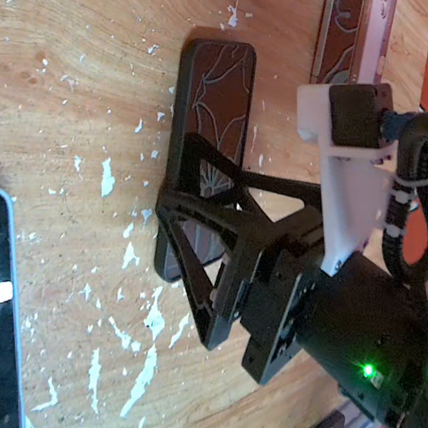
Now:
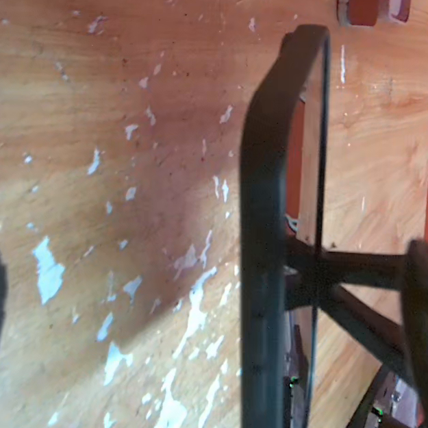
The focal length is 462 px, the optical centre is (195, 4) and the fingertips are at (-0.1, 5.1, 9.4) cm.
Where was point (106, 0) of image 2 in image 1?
[159, 37]
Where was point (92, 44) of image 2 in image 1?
[148, 59]
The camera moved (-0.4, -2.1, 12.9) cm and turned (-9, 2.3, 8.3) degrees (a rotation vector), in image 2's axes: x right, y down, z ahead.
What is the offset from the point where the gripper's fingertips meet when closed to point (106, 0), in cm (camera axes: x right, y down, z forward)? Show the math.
Match in image 1: (159, 37)
Lens distortion: small
With the camera's turn undone = (159, 37) rotated by (9, -2.3, -8.3) degrees = (140, -29)
Shift in x = 140 - 106 = 34 px
Pixels from centre = 140 - 195 = -55 px
Depth = (focal length * move right - pixels from centre * move ahead) / shift = (462 * (-0.4) - (-55) * 12.9) / 34 = (-184.8 - (-709.5)) / 34 = 524.7 / 34 = 15.4 cm
Right of the camera = (x - centre x) * depth / focal length = (106 - 195) * 15.4 / 462 = -3.0 cm
Down from the camera = (y - centre y) * depth / focal length = (0 - 4) * 15.4 / 462 = -0.1 cm
Offset = (right, down, depth) - fingertips = (-3.0, -0.1, 15.4) - (-0.1, 5.1, 9.4) = (-2.9, -5.2, 6.0) cm
Would the fingertips close on that exact spot? no
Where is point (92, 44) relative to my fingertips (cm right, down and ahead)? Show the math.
Match in image 1: (148, 59)
Lens distortion: small, but non-square pixels can throw off triangulation
Depth: about 15.5 cm
Right of the camera = (x - centre x) * depth / focal length = (92 - 195) * 15.5 / 462 = -3.5 cm
Down from the camera = (y - centre y) * depth / focal length = (44 - 4) * 15.5 / 462 = 1.3 cm
Offset = (right, down, depth) - fingertips = (-3.5, 1.3, 15.5) - (-0.1, 5.1, 9.4) = (-3.4, -3.8, 6.1) cm
Would the fingertips close on that exact spot? no
